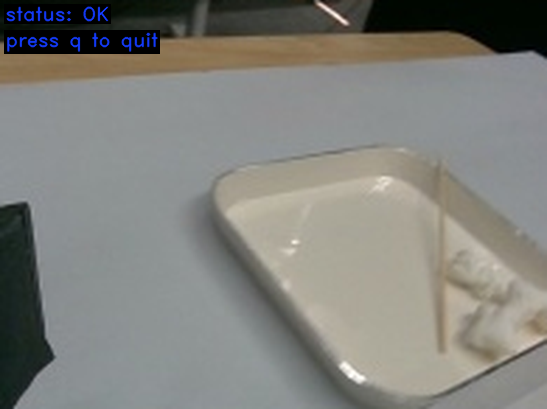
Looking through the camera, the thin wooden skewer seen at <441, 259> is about 0.315 m away.
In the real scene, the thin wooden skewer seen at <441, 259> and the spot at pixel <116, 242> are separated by 0.163 m, point to point.
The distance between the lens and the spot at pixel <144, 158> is 0.335 m.
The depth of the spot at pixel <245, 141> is 0.371 m.
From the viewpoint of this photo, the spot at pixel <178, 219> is 0.299 m away.
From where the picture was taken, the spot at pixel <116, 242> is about 0.277 m away.
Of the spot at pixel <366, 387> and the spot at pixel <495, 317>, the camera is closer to the spot at pixel <366, 387>.
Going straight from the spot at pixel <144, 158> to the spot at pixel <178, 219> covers 0.054 m.
